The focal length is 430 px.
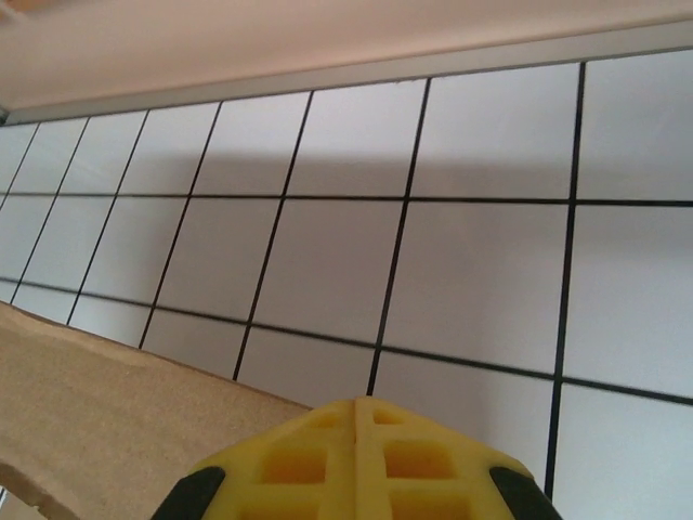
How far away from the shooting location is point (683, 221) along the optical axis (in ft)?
0.717

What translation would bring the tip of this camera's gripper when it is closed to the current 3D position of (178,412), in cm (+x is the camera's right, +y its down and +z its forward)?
(-9.0, 4.3, 13.1)

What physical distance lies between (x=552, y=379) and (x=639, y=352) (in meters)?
0.042

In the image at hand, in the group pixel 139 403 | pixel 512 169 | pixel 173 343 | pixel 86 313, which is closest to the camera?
pixel 139 403

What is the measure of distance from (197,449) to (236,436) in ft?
0.069

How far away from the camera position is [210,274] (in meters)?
0.336

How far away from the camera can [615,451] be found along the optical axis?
0.655ft

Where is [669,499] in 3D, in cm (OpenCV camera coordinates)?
(14.2, 10.4, 18.7)

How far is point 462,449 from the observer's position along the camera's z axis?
0.067 metres

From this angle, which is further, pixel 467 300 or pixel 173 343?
pixel 173 343

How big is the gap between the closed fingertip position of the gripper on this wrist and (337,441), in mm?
23

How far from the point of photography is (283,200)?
331 millimetres

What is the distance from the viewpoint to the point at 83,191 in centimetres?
44.4

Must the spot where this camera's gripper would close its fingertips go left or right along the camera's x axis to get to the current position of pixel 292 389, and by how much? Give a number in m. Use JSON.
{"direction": "left", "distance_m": 0.037}

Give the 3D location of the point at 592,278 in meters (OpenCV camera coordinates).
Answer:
(0.132, 0.008, 0.227)

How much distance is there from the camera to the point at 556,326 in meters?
0.227

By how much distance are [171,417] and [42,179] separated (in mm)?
408

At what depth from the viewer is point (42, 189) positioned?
1.569ft

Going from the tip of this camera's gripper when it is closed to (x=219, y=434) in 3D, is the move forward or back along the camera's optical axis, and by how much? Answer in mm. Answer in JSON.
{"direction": "forward", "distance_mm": 120}

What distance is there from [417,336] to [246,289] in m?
0.134

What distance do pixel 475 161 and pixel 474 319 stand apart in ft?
0.337

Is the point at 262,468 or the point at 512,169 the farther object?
the point at 512,169

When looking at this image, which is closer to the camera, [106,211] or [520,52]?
[520,52]

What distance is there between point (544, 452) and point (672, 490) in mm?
52

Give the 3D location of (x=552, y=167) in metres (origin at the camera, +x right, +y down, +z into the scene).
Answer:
(0.124, -0.058, 0.255)

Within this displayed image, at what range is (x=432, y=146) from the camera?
0.292 m

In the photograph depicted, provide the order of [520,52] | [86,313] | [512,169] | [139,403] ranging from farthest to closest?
[86,313]
[520,52]
[512,169]
[139,403]
